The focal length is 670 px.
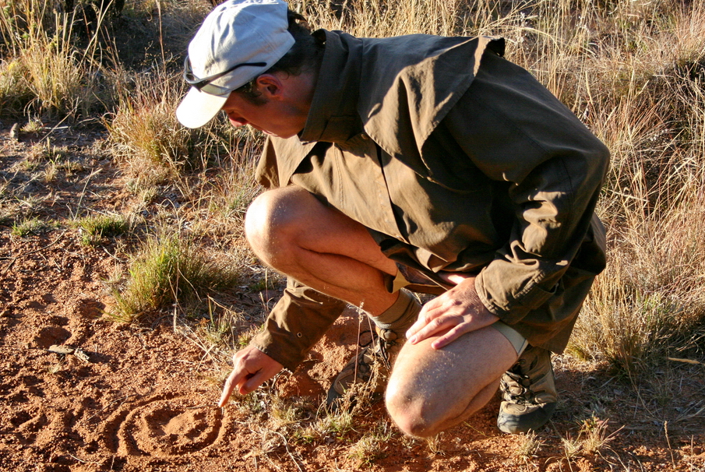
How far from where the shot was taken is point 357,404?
2.59 m

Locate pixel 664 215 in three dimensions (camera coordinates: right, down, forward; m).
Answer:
(1.63, -0.11, 3.51)

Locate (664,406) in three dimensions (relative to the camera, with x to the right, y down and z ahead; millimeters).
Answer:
(1218, 666, 2609)

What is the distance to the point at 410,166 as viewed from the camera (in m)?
2.08

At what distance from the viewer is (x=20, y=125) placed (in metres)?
4.74

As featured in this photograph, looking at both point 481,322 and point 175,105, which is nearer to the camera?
point 481,322

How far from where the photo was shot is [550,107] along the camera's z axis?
198 centimetres

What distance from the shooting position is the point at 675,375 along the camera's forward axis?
2737 mm

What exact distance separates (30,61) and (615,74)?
402 cm

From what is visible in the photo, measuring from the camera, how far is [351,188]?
2.36 metres

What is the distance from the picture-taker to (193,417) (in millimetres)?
2687

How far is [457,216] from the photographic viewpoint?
2.14 m

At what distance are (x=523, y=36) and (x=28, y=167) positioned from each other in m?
3.45

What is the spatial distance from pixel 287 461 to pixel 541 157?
1426mm

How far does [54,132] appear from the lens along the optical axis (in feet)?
15.5

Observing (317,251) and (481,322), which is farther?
(317,251)

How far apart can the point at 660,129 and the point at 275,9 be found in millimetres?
2802

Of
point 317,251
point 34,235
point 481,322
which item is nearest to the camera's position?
point 481,322

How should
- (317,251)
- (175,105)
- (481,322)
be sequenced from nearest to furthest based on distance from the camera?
(481,322), (317,251), (175,105)

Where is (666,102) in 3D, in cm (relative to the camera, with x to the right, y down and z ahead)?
(192, -82, 410)

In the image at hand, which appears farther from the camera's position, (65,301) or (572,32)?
(572,32)

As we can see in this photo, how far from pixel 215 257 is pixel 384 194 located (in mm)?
1643

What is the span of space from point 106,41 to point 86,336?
11.0ft
